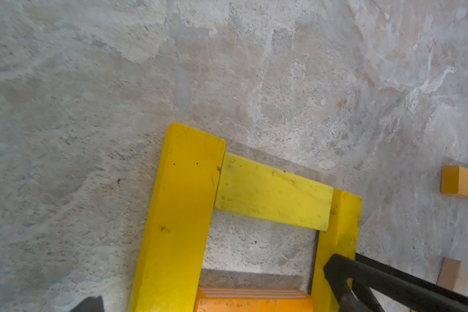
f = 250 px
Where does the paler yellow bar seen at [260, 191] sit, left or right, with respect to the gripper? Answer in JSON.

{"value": "right"}

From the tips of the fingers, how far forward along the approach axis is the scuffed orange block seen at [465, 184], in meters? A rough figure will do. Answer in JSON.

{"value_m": 0.17}

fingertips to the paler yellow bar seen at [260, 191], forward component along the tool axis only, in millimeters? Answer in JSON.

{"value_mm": 54}

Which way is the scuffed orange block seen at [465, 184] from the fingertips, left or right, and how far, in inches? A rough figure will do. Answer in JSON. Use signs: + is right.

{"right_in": 11}

